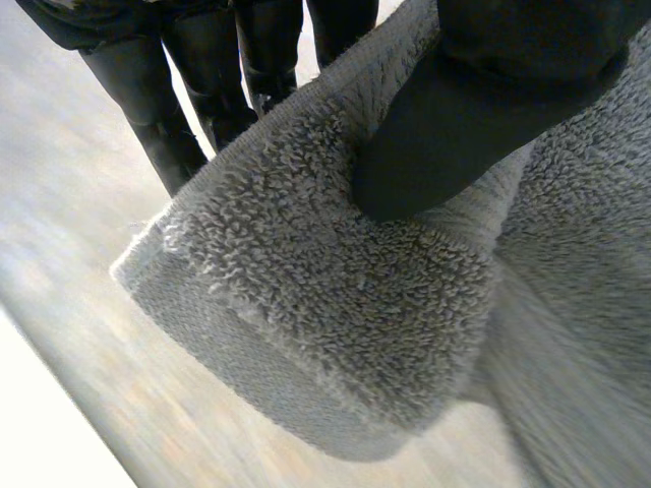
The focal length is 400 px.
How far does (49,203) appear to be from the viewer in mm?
558

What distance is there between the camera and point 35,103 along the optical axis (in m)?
0.595

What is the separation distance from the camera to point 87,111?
59.3cm

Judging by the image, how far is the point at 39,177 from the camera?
567 millimetres

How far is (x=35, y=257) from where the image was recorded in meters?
0.538

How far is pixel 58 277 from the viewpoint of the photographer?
531mm
